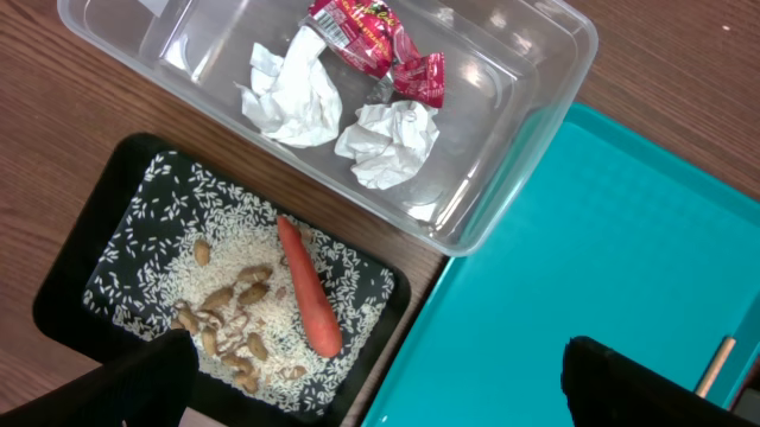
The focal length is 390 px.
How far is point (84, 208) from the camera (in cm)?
33.5
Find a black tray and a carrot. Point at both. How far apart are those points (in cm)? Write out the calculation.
Black tray: at (80, 330), depth ≈ 34.4 cm
Carrot: at (321, 322), depth ≈ 32.8 cm
Difference in the image plane ≈ 22.0 cm
Depth difference = 34.4 - 32.8 = 1.6 cm
Straight-line distance = sqrt(difference in the image plane^2 + depth difference^2) = sqrt(22.0^2 + 1.6^2) = 22.1 cm
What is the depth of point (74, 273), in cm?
34.1
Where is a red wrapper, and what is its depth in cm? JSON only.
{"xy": [358, 24], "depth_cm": 31.7}
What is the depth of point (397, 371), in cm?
35.9
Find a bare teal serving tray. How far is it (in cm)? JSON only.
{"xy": [615, 260], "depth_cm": 36.8}
